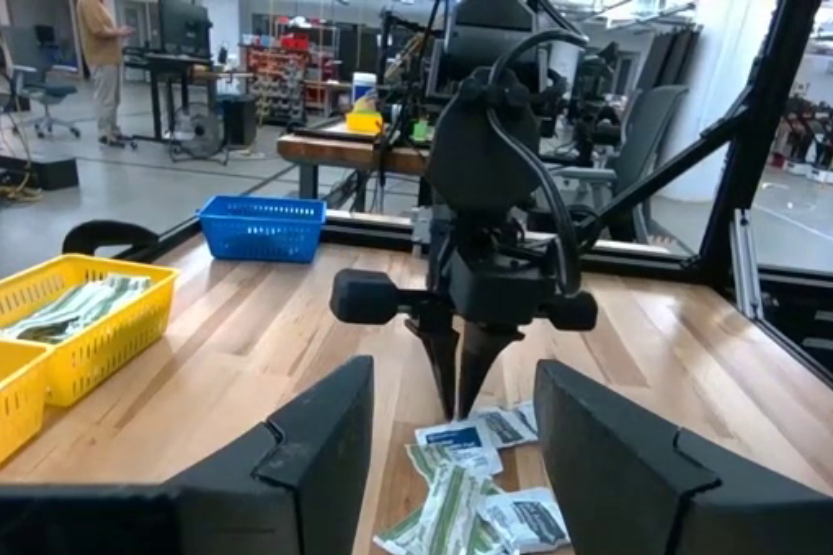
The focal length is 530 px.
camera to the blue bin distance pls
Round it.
26 in.
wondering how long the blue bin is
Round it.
6 in.
